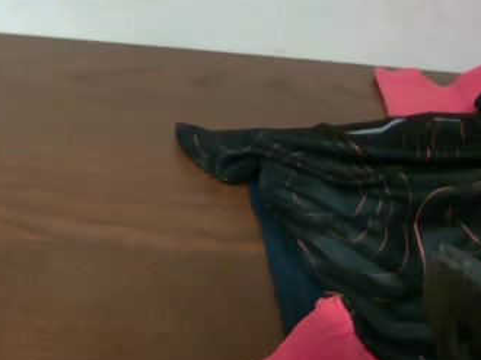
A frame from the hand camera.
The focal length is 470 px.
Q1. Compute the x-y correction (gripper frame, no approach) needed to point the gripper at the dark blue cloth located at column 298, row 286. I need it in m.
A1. It's 0.07 m to the right and 0.15 m down.

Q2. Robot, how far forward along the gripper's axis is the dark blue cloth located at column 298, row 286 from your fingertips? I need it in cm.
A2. Close to 15 cm.

